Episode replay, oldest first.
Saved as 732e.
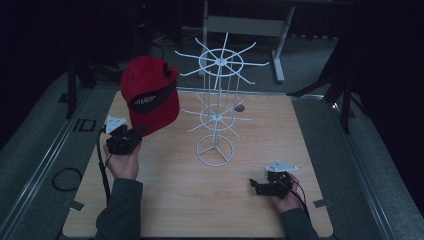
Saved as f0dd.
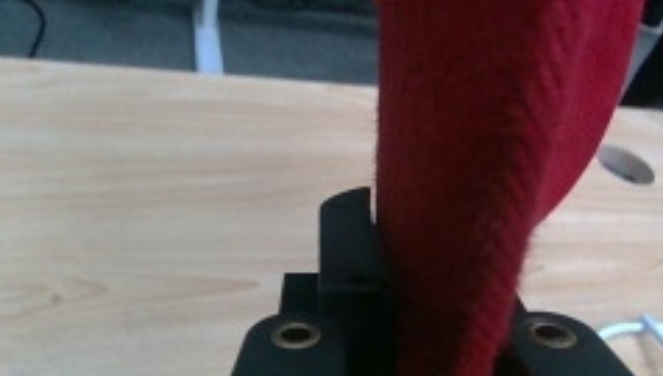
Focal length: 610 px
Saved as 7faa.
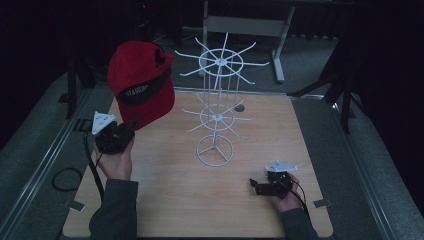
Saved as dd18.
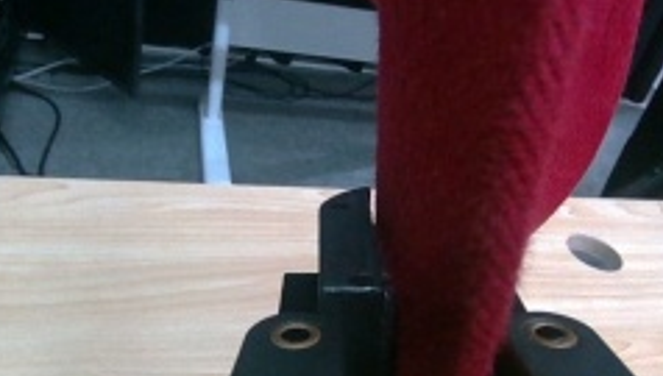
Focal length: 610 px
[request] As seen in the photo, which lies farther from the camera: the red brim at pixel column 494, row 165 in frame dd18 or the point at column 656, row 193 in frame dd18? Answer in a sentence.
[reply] Comparing the point at column 656, row 193 in frame dd18 and the red brim at pixel column 494, row 165 in frame dd18, the more distant object is the point at column 656, row 193 in frame dd18.
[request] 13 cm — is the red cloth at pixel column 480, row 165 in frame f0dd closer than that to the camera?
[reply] Yes.
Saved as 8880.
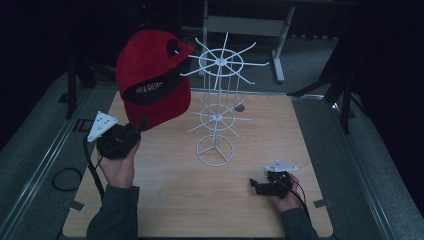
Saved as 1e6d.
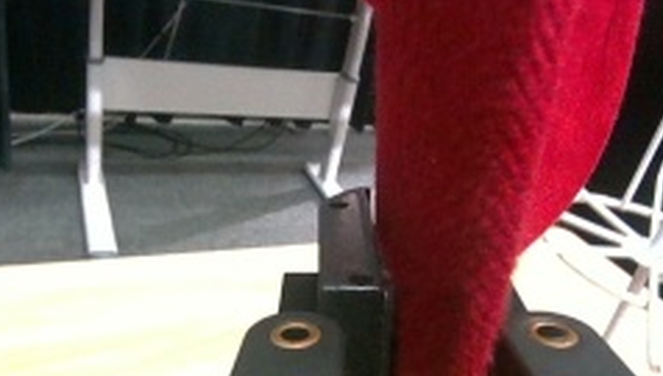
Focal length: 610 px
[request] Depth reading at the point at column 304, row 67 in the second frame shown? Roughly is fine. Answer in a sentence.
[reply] Relative to the camera, the point at column 304, row 67 in the second frame shown sits at a depth of 164 cm.
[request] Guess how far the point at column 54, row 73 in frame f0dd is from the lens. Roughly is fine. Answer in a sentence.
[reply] Along the camera's viewing axis, the point at column 54, row 73 in frame f0dd is 39 cm out.
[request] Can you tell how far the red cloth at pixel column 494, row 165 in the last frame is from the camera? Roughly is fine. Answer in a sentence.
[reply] In camera coordinates, the red cloth at pixel column 494, row 165 in the last frame has a depth of 7 cm.
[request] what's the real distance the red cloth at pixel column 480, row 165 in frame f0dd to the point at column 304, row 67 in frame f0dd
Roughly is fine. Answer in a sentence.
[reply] Between the red cloth at pixel column 480, row 165 in frame f0dd and the point at column 304, row 67 in frame f0dd, the distance is 161 cm.
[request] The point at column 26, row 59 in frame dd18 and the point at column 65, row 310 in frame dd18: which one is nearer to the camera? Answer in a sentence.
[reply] Of the point at column 26, row 59 in frame dd18 and the point at column 65, row 310 in frame dd18, the lower depth value goes to the point at column 65, row 310 in frame dd18.
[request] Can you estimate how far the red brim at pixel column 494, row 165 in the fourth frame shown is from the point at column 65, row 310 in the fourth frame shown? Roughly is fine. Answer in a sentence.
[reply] Going straight from the point at column 65, row 310 in the fourth frame shown to the red brim at pixel column 494, row 165 in the fourth frame shown covers 34 cm.
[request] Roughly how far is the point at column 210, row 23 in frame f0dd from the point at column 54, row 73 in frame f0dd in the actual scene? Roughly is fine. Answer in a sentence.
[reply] The straight-line distance between the point at column 210, row 23 in frame f0dd and the point at column 54, row 73 in frame f0dd is 125 cm.
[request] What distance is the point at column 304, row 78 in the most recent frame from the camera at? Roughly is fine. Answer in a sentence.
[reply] The estimated depth of the point at column 304, row 78 in the most recent frame from the camera is 178 cm.
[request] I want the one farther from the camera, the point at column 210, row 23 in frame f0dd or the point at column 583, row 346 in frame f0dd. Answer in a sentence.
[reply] Ranking the point at column 210, row 23 in frame f0dd and the point at column 583, row 346 in frame f0dd by depth, the farther comes out as the point at column 210, row 23 in frame f0dd.
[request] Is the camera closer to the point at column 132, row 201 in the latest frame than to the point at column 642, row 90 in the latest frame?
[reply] No.
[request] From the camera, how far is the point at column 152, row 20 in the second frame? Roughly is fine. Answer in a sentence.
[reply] Seen from the camera, the point at column 152, row 20 in the second frame lies at a depth of 165 cm.
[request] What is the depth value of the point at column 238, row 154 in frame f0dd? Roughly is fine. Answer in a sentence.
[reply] The point at column 238, row 154 in frame f0dd sits 37 cm from the camera.
